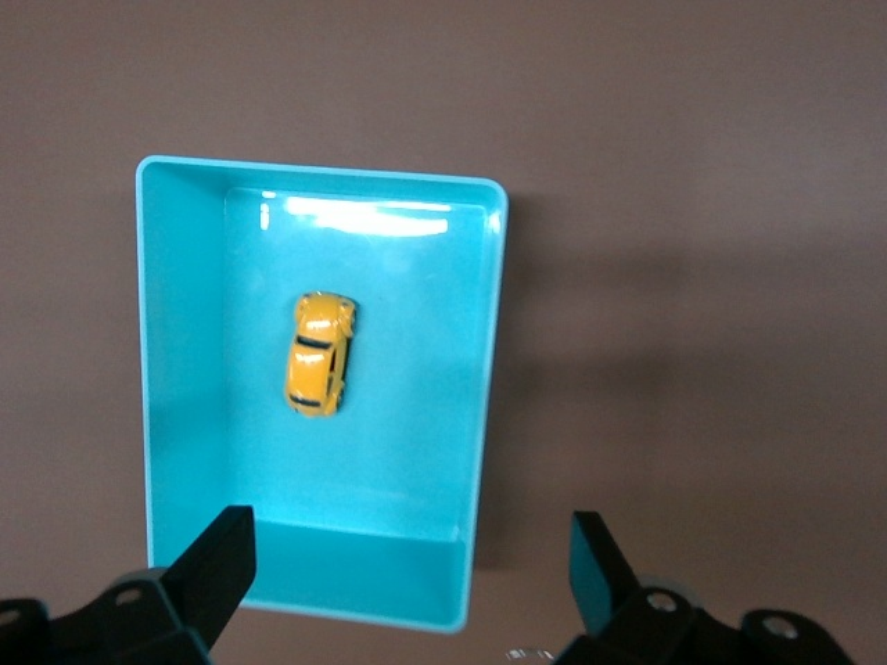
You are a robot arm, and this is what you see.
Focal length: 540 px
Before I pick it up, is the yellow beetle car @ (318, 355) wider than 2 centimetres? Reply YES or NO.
YES
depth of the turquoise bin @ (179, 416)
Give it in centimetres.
40.4 centimetres
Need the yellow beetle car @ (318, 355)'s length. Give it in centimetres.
10.3 centimetres
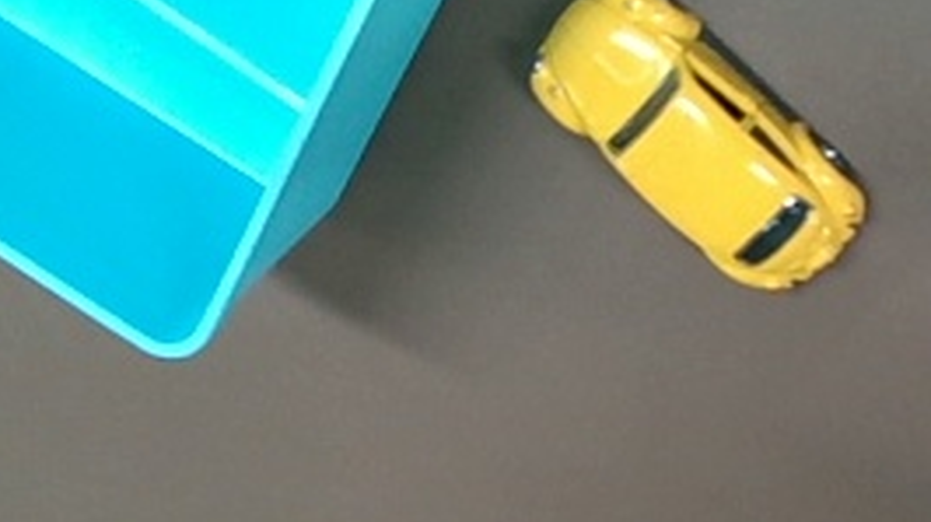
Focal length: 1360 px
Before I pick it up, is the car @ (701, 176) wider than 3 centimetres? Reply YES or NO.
YES
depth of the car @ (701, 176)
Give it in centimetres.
38.3 centimetres
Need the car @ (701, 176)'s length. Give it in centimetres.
10.6 centimetres
